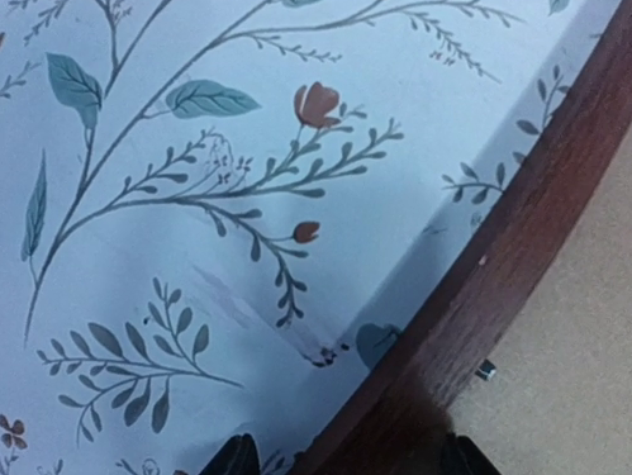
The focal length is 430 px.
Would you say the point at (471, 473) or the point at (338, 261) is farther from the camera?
the point at (338, 261)
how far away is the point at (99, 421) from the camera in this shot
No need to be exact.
roughly 10 centimeters
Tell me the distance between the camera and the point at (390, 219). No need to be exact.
roughly 10 centimeters
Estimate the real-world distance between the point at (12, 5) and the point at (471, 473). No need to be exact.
roughly 17 centimeters
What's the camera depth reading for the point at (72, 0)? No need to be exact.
roughly 10 centimeters
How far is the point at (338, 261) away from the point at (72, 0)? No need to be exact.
roughly 11 centimeters
